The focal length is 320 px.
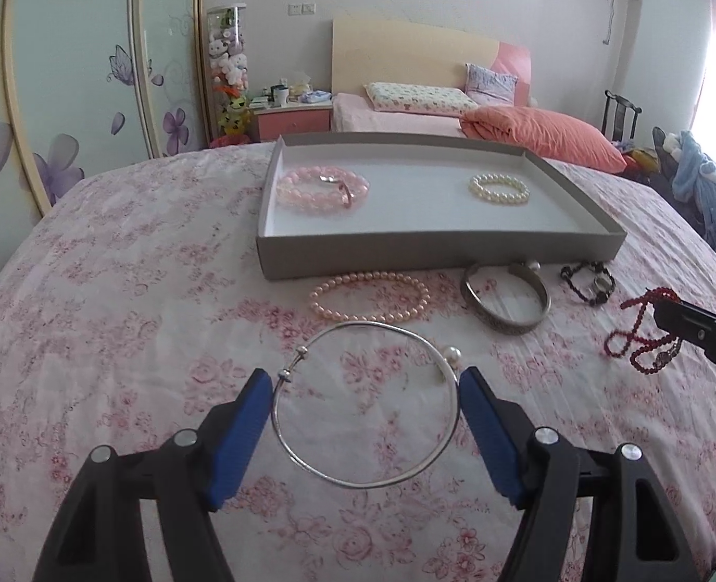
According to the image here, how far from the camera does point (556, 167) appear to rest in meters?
0.42

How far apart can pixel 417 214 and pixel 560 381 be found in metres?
0.18

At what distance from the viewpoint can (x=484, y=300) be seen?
204mm

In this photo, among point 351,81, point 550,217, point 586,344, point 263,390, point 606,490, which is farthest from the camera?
point 351,81

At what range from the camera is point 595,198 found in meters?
0.36

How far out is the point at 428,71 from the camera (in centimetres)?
177.7

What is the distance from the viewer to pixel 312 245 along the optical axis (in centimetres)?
19.3

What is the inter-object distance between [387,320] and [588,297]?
17.2cm

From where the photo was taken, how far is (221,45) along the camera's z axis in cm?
137.0

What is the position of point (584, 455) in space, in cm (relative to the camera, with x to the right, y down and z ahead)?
(6.2, 4.5, 6.3)

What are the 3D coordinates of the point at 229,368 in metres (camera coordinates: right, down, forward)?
(-0.070, 0.042, 0.161)

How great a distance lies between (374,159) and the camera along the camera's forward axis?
0.35 m

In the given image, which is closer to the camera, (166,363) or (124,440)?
(124,440)

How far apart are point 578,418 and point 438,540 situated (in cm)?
10.5

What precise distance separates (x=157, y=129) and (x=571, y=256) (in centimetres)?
167.9

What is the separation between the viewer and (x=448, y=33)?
159.0 centimetres

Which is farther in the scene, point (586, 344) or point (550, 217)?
point (550, 217)

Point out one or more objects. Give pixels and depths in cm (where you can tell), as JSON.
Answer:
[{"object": "black bead bracelet", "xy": [590, 280]}, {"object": "pink pearl bracelet", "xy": [368, 298]}, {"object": "white pearl bracelet", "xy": [500, 189]}, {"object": "thin silver bangle", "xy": [368, 485]}, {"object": "shallow grey tray", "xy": [436, 254], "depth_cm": 21.1}, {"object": "silver cuff", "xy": [506, 303], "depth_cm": 20.3}]
